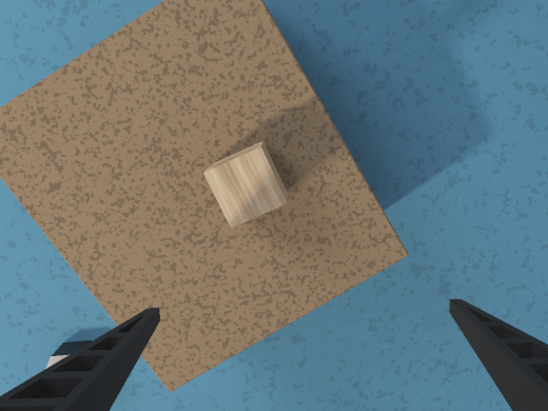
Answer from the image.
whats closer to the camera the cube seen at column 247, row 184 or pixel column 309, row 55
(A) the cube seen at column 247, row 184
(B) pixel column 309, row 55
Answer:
A
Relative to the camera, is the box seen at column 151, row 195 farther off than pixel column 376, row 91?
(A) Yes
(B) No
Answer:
B
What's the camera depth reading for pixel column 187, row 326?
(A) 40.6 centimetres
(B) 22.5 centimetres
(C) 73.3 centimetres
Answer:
B
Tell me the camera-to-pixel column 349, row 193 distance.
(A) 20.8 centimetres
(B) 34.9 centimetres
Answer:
A
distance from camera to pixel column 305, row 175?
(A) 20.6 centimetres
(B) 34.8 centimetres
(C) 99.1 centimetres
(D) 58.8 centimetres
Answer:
A
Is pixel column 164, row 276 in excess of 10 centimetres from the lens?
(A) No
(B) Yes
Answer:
B
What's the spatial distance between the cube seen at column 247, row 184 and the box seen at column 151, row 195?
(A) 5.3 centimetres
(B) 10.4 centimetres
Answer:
A
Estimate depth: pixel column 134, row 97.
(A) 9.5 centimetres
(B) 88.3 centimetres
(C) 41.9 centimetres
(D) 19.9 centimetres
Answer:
D
